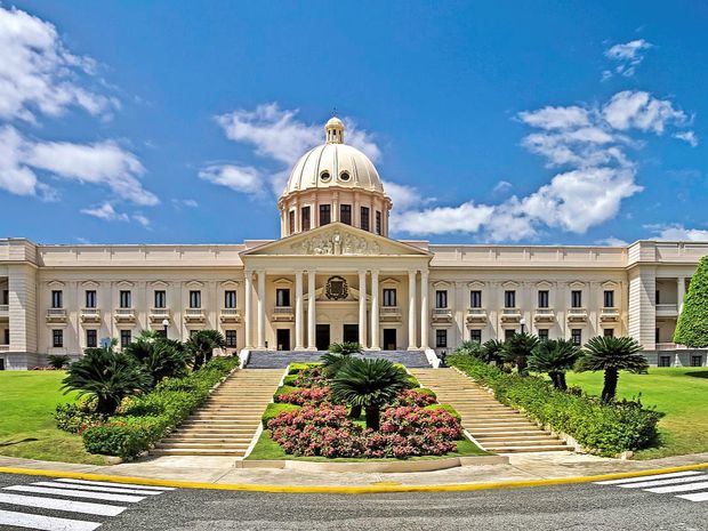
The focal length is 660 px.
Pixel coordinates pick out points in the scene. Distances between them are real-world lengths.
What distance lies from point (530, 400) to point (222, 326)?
36.0 metres

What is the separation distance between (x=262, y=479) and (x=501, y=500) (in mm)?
6778

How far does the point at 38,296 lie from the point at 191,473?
1799 inches

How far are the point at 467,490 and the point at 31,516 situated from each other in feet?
32.4

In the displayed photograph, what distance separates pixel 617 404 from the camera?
81.9 ft

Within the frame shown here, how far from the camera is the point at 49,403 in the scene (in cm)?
2858

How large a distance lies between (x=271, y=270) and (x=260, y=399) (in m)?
23.7

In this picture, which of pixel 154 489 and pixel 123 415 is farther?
pixel 123 415

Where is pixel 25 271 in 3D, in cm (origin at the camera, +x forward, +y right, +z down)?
(5612, -2800, 49)

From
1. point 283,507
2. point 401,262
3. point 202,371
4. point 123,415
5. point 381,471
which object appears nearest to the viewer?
point 283,507

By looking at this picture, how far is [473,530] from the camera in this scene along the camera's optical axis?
11.5 m

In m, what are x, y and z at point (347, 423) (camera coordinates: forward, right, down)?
(22.59, -0.22, 5.41)

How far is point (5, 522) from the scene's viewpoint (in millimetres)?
11242

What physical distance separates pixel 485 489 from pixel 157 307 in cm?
4649

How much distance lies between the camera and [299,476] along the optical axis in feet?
60.2

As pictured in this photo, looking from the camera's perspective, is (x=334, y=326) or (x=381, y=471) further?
(x=334, y=326)

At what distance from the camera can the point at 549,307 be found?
58.9 metres

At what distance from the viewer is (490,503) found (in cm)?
1423

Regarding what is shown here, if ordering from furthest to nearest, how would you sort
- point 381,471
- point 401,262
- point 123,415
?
point 401,262, point 123,415, point 381,471

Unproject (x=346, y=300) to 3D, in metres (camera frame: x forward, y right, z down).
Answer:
(57.09, -0.64, 3.07)

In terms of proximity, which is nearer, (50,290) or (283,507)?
(283,507)

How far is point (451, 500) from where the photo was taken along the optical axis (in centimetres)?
1467

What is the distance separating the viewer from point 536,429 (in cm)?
2594
